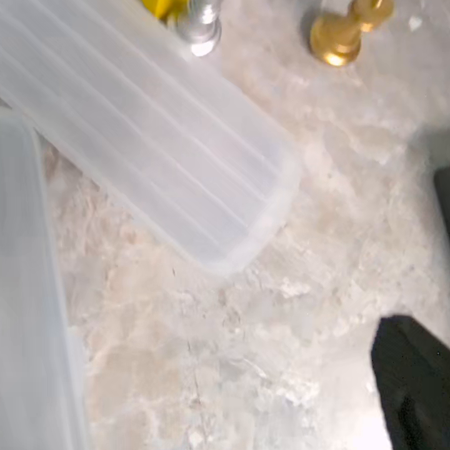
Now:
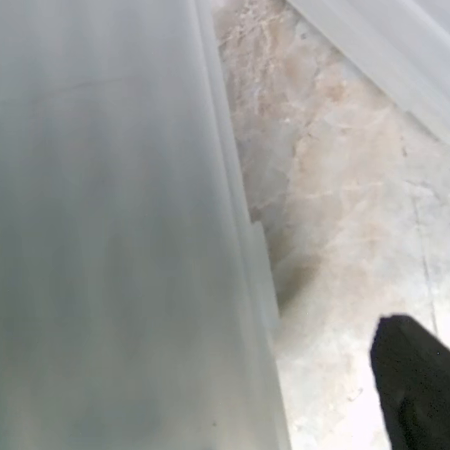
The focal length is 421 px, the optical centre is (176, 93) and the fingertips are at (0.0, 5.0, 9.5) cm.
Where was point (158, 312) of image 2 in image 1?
[14, 394]
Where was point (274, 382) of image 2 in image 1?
[90, 437]
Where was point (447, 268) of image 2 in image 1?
[202, 345]
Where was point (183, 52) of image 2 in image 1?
[32, 222]
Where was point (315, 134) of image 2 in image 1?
[120, 265]
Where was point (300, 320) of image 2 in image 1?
[112, 391]
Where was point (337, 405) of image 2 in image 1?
[136, 449]
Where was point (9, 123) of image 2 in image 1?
out of view
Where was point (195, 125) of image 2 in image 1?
[39, 266]
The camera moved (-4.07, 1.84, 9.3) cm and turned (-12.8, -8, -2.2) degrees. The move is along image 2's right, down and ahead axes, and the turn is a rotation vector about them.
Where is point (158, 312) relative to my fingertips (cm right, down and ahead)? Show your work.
Same point in image 1: (14, 394)
Lens distortion: small
With the camera's turn undone = (14, 394) rotated by (12.8, 8, 2.2) degrees = (85, 257)
Disparity in x = 85 - 158 = -73 px
Pixels from centre = 85 - 176 = -91 px
Depth = (focal length · move right - pixels from centre · move ahead) / disparity = (421 · (-4.07) - (-91) · 9.3) / (-73) = (-1713.47 - (-846.3)) / (-73) = -867.17 / (-73) = 11.9 cm
Right of the camera ≈ -0.5 cm
Down from the camera ≈ 5.7 cm
From the fingertips = (right, down, depth) - fingertips = (-0.5, 5.7, 11.9) - (0.0, 5.0, 9.5) = (-0.5, 0.7, 2.4) cm
If I closed now, would that point be between the fingertips? no
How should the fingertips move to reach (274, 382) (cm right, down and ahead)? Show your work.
Same point in image 1: (90, 437)
Lens distortion: small
With the camera's turn undone = (90, 437) rotated by (12.8, 8, 2.2) degrees = (148, 296)
Disparity in x = 148 - 274 = -126 px
Pixels from centre = 148 - 176 = -28 px
Depth = (focal length · move right - pixels from centre · move ahead) / disparity = (421 · (-4.07) - (-28) · 9.3) / (-126) = (-1713.47 - (-260.4)) / (-126) = -1453.07 / (-126) = 11.5 cm
Right of the camera ≈ 2.7 cm
Down from the camera ≈ 7.4 cm
From the fingertips = (right, down, depth) - fingertips = (2.7, 7.4, 11.5) - (0.0, 5.0, 9.5) = (2.7, 2.4, 2.0) cm
If I closed now, would that point be between the fingertips? no
